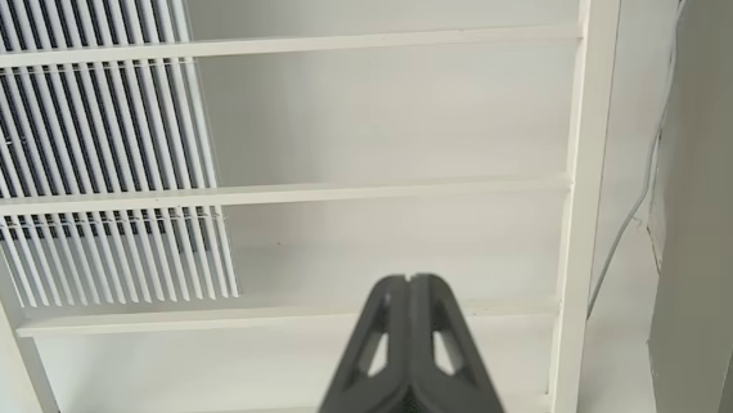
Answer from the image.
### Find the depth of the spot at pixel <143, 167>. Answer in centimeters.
89.7 cm

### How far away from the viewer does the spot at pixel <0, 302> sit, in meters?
0.915 m

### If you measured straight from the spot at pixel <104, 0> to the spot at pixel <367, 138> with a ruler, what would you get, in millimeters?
401 mm

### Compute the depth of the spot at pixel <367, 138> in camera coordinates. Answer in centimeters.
98.3 cm

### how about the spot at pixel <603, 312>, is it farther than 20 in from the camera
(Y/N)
Y

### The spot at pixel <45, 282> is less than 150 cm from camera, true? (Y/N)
Y

